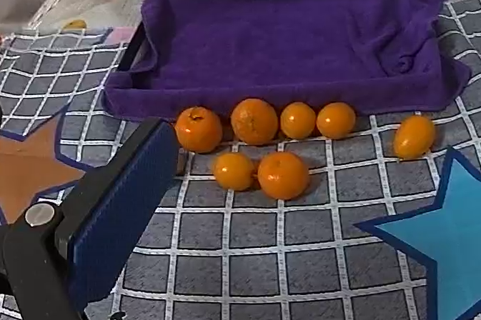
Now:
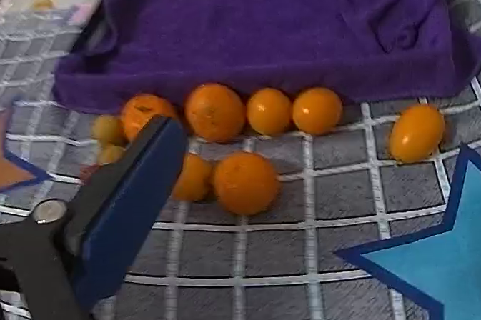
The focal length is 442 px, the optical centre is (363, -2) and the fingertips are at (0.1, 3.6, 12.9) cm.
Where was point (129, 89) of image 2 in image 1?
[180, 102]
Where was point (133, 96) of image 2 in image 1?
[185, 108]
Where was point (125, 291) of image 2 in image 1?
[183, 264]
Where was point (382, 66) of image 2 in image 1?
[386, 86]
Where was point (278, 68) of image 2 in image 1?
[302, 86]
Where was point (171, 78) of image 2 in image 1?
[213, 93]
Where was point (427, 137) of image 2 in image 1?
[422, 140]
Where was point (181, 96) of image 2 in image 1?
[226, 108]
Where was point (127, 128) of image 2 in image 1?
[180, 134]
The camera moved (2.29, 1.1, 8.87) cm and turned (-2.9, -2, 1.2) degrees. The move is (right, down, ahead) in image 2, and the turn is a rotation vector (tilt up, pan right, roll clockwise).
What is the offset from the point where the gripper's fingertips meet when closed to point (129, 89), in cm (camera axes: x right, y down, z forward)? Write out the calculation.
In image 1: (180, 102)
Lens distortion: too large to triangulate
Estimated depth ~ 30.2 cm
Right of the camera ~ -18.1 cm
Down from the camera ~ 7.0 cm
From the fingertips = (right, down, depth) - fingertips = (-18.1, 7.0, 30.2) - (0.1, 3.6, 12.9) = (-18.2, 3.4, 17.3) cm
Between the fingers? no
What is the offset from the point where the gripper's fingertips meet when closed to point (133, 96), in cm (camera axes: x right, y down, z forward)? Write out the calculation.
In image 1: (185, 108)
Lens distortion: too large to triangulate
Estimated depth ~ 30.6 cm
Right of the camera ~ -18.1 cm
Down from the camera ~ 7.7 cm
From the fingertips = (right, down, depth) - fingertips = (-18.1, 7.7, 30.6) - (0.1, 3.6, 12.9) = (-18.2, 4.1, 17.7) cm
Between the fingers? no
